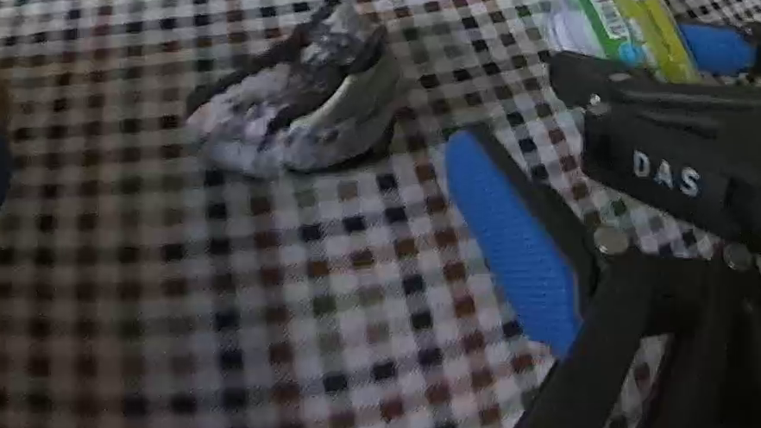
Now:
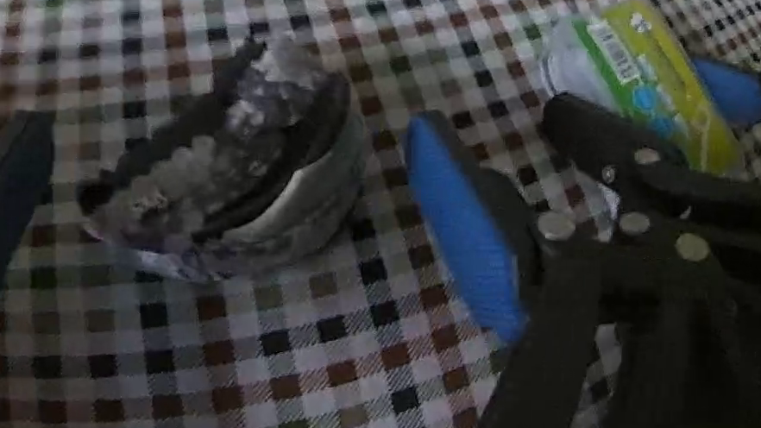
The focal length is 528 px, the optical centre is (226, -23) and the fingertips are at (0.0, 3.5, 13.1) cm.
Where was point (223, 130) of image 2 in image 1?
[297, 61]
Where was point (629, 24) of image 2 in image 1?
out of view
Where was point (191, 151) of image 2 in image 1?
[272, 72]
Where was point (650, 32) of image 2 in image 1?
[643, 0]
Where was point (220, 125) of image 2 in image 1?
[295, 58]
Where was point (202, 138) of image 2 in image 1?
[281, 64]
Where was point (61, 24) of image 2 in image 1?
[144, 5]
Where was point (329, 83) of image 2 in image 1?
[373, 37]
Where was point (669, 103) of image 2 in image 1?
[652, 60]
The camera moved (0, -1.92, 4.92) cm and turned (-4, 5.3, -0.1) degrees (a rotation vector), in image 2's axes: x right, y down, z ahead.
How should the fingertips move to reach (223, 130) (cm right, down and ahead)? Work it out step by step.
Match in image 1: (297, 61)
Lens distortion: small
Without the rotation = (297, 61) rotated by (4, -5.3, 0.1) degrees = (247, 23)
Disparity in y = 23 - 130 = -107 px
Pixels from centre = 23 - (-23) = 46 px
Depth = (focal length * move down - pixels from centre * move ahead) / disparity = (528 * (-1.92) - 46 * 4.92) / (-107) = (-1013.76 - 226.32) / (-107) = -1240.08 / (-107) = 11.6 cm
Right of the camera = (x - centre x) * depth / focal length = (223 - 226) * 11.6 / 528 = -0.1 cm
Down from the camera = (y - centre y) * depth / focal length = (130 - (-23)) * 11.6 / 528 = 3.4 cm
From the fingertips = (right, down, depth) - fingertips = (-0.1, 3.4, 11.6) - (0.0, 3.5, 13.1) = (-0.1, -0.1, -1.5) cm
Is that point where the fingertips would close? yes
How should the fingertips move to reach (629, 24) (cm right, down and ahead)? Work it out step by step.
Match in image 1: out of view, so can't triangulate
Depth by eye: about 13.6 cm
Right of the camera: about 13.2 cm
Down from the camera: about 1.5 cm
From the fingertips = (right, down, depth) - fingertips = (13.2, 1.5, 13.6) - (0.0, 3.5, 13.1) = (13.2, -2.0, 0.5) cm
Is that point where the fingertips would close? no
